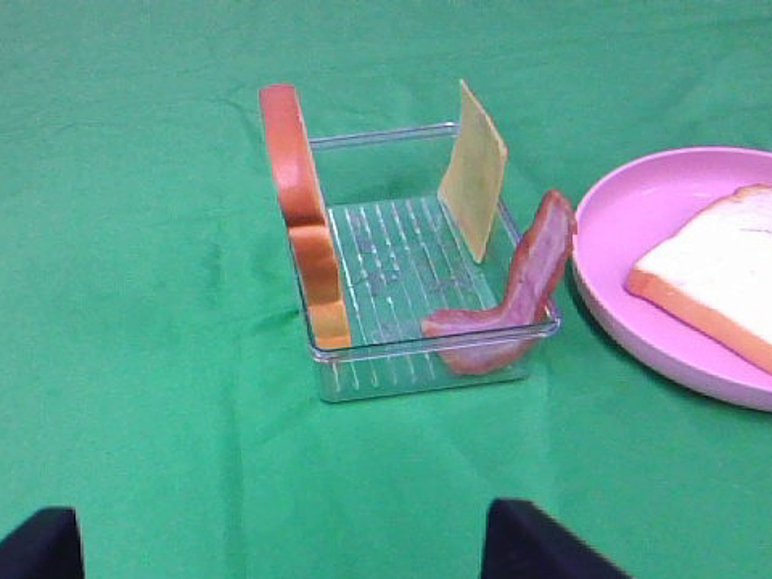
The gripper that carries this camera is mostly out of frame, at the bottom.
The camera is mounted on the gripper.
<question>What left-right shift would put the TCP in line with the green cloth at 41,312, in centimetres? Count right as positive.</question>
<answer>-14.4</answer>
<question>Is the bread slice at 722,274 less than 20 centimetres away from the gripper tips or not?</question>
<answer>no</answer>
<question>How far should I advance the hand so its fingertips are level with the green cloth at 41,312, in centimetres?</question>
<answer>37.8</answer>
